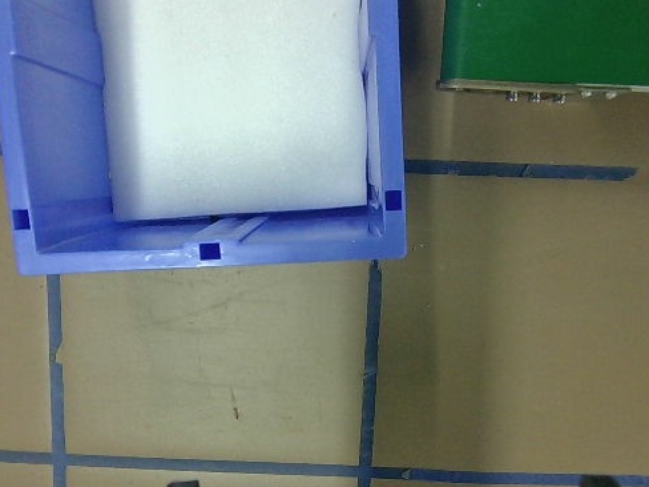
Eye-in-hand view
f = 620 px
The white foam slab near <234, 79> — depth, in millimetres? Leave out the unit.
410

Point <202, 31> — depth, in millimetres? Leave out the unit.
407

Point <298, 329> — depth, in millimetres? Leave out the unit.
466

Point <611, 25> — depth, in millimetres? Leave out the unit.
365

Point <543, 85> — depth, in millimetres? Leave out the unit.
369

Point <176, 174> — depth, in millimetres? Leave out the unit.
417

